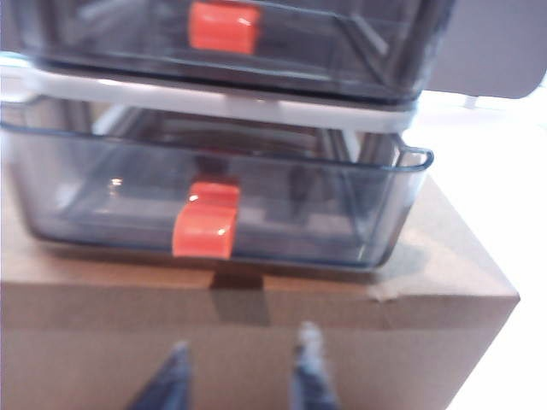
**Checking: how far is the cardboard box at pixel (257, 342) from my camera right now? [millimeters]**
around 151 millimeters

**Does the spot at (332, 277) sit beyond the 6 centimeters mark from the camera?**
yes

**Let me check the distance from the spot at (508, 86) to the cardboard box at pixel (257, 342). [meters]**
around 0.604 meters

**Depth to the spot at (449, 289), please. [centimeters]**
around 14.8 centimeters

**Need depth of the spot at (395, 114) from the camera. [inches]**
around 4.6 inches

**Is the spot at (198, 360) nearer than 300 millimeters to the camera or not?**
yes

